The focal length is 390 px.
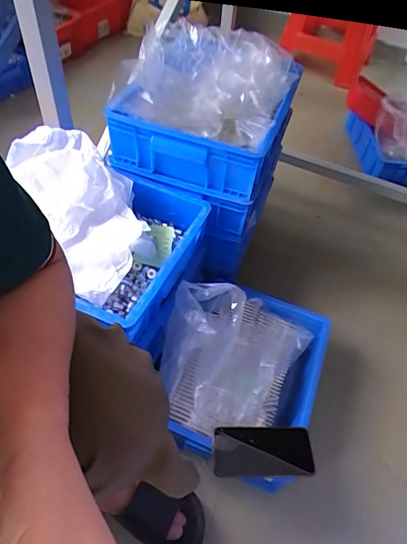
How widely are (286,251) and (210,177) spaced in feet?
1.771

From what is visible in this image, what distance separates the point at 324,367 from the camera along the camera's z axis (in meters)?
0.940

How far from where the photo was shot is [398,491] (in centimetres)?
72.2

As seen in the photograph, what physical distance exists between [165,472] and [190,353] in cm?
24.8

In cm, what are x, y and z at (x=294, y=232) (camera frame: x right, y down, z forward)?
(27.2, -11.8, 118.6)

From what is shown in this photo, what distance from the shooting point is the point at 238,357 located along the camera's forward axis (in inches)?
28.73

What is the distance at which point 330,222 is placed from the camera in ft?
3.909

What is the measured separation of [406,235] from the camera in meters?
1.135

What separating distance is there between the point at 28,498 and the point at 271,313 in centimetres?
66.5

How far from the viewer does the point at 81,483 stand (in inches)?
9.39

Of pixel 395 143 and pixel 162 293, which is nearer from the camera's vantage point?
pixel 162 293

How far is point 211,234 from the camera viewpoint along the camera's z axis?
0.818 meters

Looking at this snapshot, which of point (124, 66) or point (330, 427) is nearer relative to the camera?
point (124, 66)

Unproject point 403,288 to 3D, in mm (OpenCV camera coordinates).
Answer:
(592, 48, 1168)

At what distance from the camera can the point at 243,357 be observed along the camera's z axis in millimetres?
726

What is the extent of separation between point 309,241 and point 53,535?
3.555ft

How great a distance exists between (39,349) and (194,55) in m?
0.714

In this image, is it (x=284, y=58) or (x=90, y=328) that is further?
(x=284, y=58)

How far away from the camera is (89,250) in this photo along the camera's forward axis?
24.76 inches

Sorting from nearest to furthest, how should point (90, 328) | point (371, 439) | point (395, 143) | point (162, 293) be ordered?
point (90, 328)
point (162, 293)
point (371, 439)
point (395, 143)

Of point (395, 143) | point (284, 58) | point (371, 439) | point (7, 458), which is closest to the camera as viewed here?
point (7, 458)

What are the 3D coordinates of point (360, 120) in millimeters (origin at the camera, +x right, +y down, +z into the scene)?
(513, -494, 1289)

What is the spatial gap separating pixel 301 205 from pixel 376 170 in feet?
1.135
